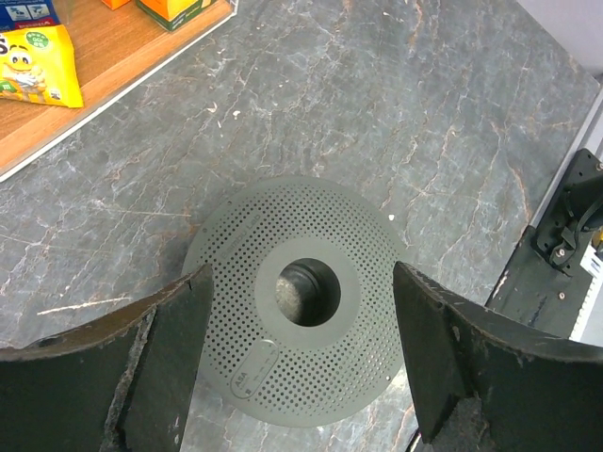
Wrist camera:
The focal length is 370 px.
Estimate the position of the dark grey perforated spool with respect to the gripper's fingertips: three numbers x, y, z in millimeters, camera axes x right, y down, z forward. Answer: (-11, 92, 128)
